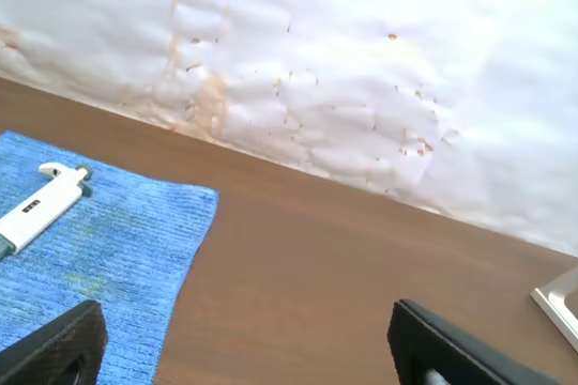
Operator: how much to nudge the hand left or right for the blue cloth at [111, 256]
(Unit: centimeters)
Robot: 13.2 centimetres left
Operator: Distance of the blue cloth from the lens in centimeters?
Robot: 32.7 centimetres
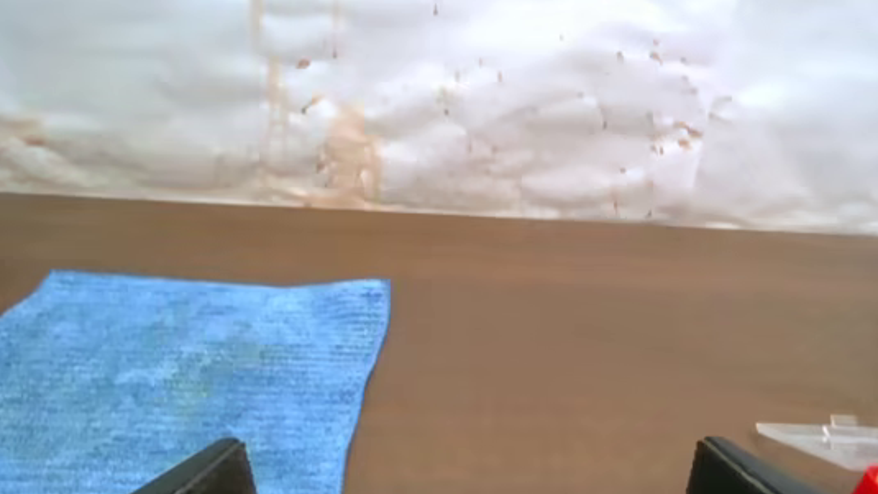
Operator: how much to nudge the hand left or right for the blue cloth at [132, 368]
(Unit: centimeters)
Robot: 23.6 centimetres left
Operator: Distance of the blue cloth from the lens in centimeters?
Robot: 35.9 centimetres
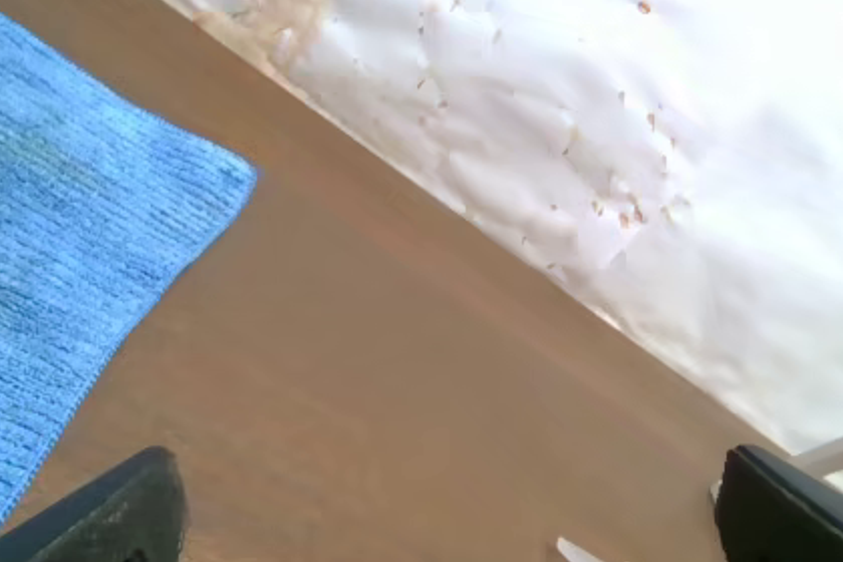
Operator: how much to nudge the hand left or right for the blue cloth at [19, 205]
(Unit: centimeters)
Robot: 20.5 centimetres left
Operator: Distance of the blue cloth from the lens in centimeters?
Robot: 29.8 centimetres
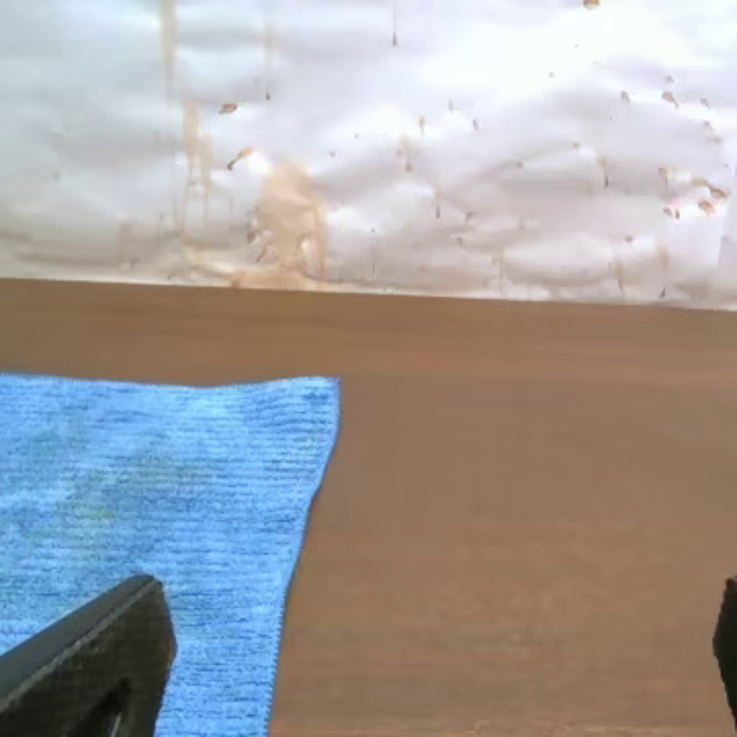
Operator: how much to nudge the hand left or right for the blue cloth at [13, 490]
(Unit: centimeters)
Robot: 24.0 centimetres left
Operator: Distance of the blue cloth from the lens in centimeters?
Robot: 35.9 centimetres
